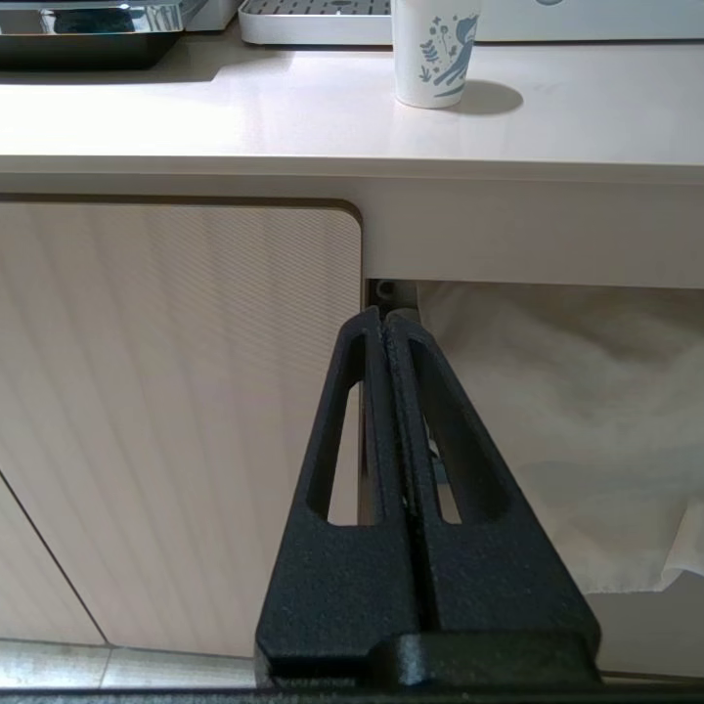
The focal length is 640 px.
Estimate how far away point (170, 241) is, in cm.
47.7
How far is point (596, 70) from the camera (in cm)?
53.9
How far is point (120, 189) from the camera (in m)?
0.46
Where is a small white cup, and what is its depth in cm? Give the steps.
Pixel: (433, 40)
Opposite edges: (394, 54), (470, 54)
Size in the image = 470 - 394 = 76 px
Physical size ≈ 5.5 cm
Depth = focal length * physical size / size in the image = 640 * 5.5 / 76 = 46.3 cm
